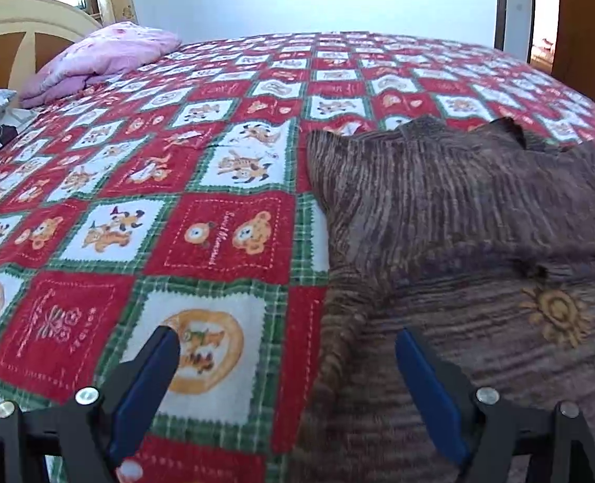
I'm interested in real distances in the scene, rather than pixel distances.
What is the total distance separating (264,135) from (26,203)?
274 millimetres

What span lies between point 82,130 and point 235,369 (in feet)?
1.571

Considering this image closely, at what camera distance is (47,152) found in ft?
1.189

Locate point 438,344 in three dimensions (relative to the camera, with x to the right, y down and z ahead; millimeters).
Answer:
(64, 47, 131)

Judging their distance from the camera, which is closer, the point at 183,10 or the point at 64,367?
the point at 64,367

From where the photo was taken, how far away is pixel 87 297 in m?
0.154

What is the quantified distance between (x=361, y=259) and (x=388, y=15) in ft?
6.660

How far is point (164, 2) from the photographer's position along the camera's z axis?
1.478m

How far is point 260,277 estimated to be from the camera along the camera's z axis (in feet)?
0.567

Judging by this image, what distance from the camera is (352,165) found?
0.240 metres

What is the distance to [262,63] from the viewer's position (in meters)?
0.583

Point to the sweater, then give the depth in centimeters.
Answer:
(478,213), 17.6 centimeters

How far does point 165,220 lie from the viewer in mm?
209

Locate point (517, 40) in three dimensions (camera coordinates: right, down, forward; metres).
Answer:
(2.577, -2.318, 2.498)

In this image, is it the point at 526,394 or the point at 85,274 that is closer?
the point at 526,394

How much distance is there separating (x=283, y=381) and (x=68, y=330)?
0.389 ft

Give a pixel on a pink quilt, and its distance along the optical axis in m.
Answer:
[111,50], 0.746 m

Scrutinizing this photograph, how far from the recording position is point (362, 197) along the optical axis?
206mm

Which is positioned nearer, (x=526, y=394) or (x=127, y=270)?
(x=526, y=394)
